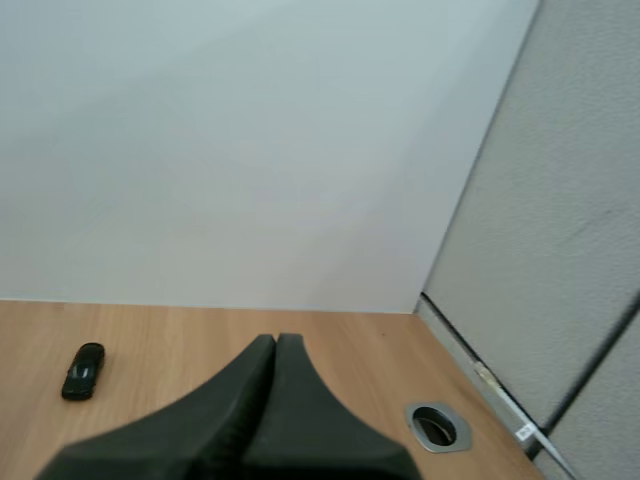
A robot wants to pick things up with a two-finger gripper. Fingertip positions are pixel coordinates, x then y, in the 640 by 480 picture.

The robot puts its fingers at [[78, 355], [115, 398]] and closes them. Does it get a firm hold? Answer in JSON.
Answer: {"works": false, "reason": "slips"}

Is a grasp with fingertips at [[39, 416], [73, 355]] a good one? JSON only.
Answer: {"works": false, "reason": "slips"}

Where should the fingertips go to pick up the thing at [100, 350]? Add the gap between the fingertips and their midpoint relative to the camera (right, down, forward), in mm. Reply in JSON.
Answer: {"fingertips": [[59, 374], [111, 375]], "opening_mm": 49, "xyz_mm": [-250, 139, 405]}

